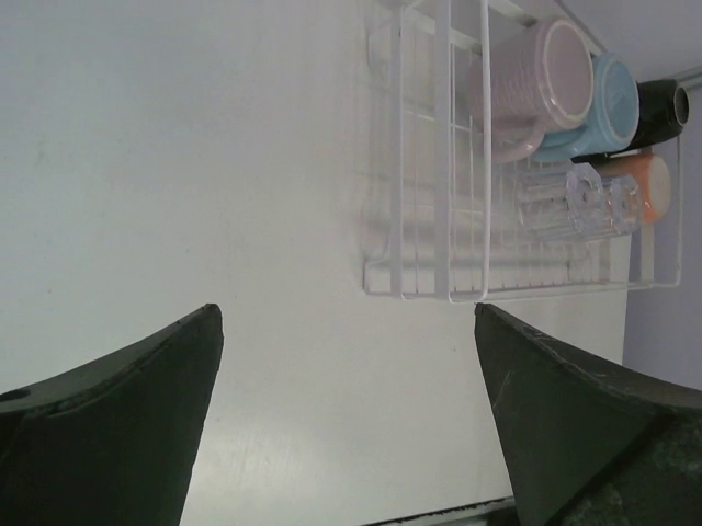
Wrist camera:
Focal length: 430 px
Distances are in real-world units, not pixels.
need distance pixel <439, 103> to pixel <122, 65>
23.0 centimeters

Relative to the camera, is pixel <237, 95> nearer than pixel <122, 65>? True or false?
false

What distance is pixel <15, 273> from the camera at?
25.4 centimeters

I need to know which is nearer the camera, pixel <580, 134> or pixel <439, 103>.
pixel <439, 103>

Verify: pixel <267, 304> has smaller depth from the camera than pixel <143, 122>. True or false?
false

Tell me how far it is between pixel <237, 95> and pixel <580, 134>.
34.1 centimeters

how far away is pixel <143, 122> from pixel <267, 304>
16.2 centimeters

